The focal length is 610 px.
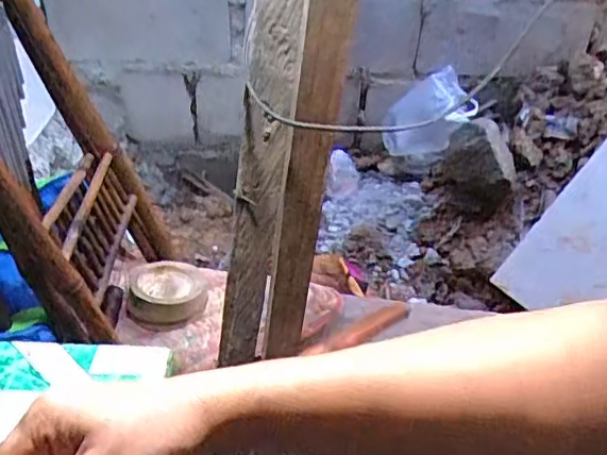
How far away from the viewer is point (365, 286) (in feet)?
4.057

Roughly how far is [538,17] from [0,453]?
152.7cm

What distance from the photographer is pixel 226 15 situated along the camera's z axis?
4.602ft

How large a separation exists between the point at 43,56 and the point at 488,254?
0.893 metres

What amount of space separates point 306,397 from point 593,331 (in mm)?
150

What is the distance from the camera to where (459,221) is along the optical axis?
129.8 centimetres

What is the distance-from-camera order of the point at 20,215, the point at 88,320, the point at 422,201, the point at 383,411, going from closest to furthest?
1. the point at 383,411
2. the point at 20,215
3. the point at 88,320
4. the point at 422,201

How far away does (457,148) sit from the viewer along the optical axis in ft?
4.366

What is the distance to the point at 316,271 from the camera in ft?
4.023

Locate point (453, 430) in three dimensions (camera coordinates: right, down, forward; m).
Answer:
(0.074, 0.100, 0.304)

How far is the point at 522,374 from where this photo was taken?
0.305 meters

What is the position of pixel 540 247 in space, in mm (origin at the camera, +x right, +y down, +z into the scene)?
(457, 38, 1182)

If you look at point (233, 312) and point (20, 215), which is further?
point (233, 312)

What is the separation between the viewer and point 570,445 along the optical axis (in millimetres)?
304

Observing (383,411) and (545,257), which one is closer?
(383,411)

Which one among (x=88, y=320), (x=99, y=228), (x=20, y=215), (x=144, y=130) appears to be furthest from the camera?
(x=144, y=130)

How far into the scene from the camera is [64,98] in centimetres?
83.5

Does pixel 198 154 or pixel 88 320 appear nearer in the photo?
pixel 88 320

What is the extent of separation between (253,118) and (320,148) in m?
0.071

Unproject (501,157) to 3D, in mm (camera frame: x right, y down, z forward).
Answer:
(412, -145, 1278)

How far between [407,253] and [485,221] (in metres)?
0.183

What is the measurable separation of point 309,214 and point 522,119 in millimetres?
1002

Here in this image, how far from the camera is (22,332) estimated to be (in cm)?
71.6
